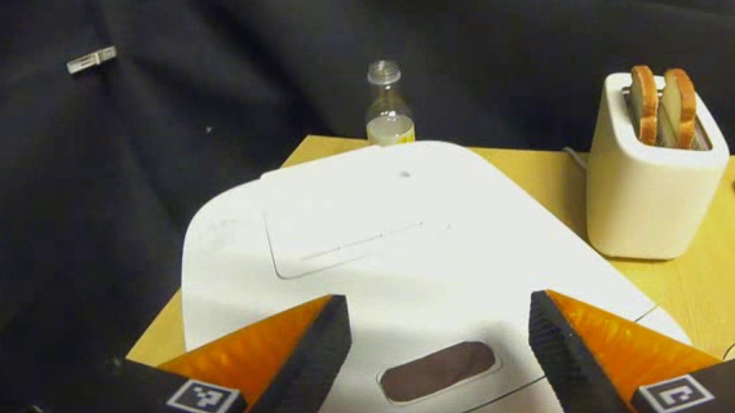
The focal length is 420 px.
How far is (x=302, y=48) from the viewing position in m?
0.648

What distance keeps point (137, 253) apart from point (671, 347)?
3.256 ft

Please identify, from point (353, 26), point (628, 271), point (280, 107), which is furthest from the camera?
point (280, 107)

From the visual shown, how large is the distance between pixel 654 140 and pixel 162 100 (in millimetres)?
865

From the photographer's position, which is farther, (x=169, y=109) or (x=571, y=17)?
(x=169, y=109)

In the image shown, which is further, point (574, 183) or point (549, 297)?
point (574, 183)

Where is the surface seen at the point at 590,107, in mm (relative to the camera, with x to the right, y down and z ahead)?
(373, -174, 598)

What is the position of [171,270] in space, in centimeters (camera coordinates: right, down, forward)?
(-49.3, 20.6, 95.9)

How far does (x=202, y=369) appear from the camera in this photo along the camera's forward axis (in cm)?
10.7

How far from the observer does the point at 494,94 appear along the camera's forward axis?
634 mm

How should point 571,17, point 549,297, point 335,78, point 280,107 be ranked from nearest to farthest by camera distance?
point 549,297
point 571,17
point 335,78
point 280,107

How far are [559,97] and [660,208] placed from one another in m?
0.348

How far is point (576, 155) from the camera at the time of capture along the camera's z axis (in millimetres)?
580

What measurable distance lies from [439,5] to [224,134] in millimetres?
546

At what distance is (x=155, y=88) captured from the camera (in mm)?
758

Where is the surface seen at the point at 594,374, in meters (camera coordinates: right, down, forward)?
(0.058, 0.057, 0.093)

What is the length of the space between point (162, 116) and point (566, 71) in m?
0.802

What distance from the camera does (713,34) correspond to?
1.372 ft

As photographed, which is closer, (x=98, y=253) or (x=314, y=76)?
(x=314, y=76)

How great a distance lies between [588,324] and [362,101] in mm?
638

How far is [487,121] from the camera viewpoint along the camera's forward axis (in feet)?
2.211

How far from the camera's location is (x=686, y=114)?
29.0 centimetres

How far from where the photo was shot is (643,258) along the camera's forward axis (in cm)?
39.4
